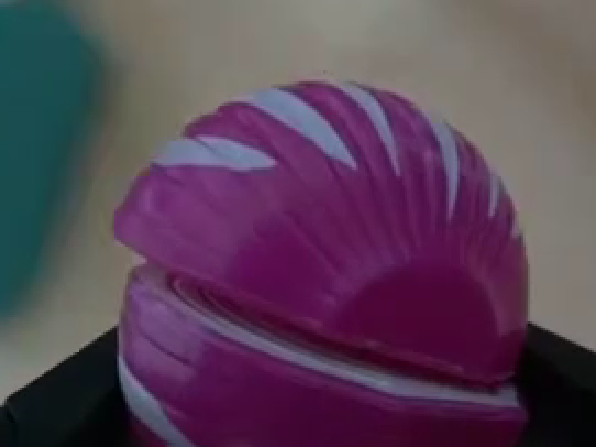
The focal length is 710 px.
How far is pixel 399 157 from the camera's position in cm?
7.7

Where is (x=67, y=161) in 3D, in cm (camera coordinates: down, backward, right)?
(-2.6, -29.3, -9.7)

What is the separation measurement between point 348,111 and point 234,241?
0.020 m

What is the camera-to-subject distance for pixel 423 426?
0.241 feet

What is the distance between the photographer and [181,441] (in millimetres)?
73

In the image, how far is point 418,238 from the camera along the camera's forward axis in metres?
0.075

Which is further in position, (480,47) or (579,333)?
(480,47)

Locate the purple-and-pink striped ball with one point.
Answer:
(319,313)

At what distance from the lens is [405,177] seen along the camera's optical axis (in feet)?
0.250

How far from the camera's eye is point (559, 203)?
0.574 feet

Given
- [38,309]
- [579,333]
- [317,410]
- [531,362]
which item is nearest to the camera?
[317,410]

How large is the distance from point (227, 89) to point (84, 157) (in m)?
0.073

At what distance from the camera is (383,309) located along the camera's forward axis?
0.073 m

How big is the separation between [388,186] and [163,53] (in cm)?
23.4

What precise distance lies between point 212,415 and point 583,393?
4.1 cm

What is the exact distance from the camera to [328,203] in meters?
0.073

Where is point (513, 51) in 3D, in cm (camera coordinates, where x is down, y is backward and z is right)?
(-4.7, -20.0, 5.9)

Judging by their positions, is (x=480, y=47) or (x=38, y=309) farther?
(x=38, y=309)
